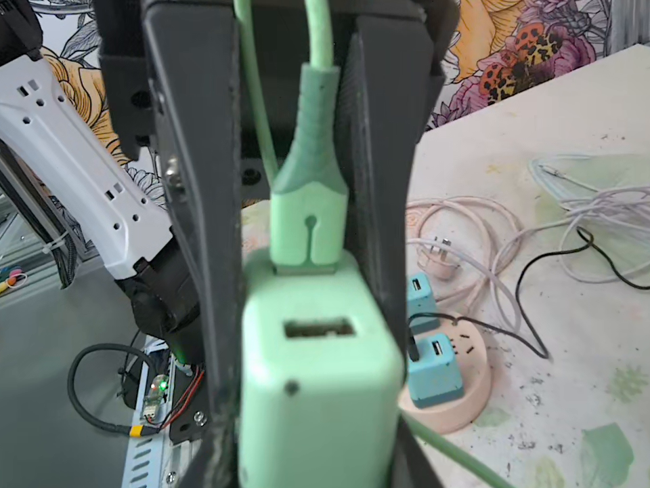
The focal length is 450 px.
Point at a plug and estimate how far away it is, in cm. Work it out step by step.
Pixel: (435, 380)
Edges: (424, 337), (440, 403)
Size in the image = sqrt((440 - 424)^2 + (403 - 337)^2) = 68 px
True size: about 4.9 cm
Distance from the camera = focal length * true size / size in the image = 450 * 4.9 / 68 = 32.4 cm
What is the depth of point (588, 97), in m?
0.662
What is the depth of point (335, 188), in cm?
8.5
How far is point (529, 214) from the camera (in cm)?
52.1
